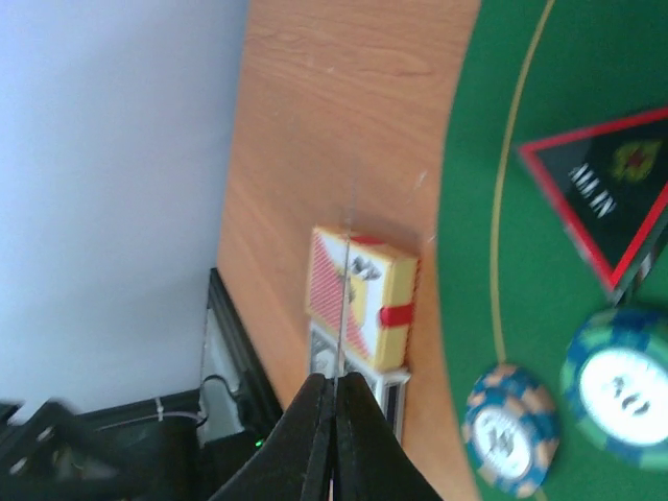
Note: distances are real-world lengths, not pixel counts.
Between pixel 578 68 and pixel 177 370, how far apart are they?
0.751 meters

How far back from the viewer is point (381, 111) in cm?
24.7

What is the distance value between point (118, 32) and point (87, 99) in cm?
8.2

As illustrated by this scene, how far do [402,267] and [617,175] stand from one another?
11.1cm

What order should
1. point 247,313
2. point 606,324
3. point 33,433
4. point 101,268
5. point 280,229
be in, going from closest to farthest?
point 606,324
point 33,433
point 280,229
point 247,313
point 101,268

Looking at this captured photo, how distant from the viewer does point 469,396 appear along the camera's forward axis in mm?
193

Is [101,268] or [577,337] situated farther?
[101,268]

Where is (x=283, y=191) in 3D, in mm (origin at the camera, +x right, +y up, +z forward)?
(-47, 54, 379)

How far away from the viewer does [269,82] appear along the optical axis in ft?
1.297

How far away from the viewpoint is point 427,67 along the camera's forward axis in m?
0.211

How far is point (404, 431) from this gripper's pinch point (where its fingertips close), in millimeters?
168

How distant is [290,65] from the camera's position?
0.354 meters

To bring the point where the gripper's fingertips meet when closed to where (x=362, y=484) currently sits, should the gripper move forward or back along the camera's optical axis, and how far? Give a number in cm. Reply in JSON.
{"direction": "back", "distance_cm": 4.2}

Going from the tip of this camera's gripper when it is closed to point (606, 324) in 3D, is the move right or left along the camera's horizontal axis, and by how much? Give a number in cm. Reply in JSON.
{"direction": "right", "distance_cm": 8.6}

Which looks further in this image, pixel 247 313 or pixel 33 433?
pixel 247 313

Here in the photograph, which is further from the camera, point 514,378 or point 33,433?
point 33,433

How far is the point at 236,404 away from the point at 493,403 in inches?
16.83

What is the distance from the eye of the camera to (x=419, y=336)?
0.745 feet

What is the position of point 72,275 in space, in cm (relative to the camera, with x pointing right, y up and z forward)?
(-36.0, -3.5, 55.6)

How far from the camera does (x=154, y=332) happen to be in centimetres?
66.8

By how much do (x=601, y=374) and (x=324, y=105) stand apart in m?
0.249

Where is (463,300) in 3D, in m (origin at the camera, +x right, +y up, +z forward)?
(0.062, -0.024, 0.195)

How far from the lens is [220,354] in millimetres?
610

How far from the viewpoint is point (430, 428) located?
222 mm

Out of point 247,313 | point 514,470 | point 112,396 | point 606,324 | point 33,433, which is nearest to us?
point 606,324

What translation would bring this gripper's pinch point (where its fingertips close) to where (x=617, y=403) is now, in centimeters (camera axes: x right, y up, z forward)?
(8.6, -1.4, 3.0)

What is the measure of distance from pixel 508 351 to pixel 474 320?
21 mm
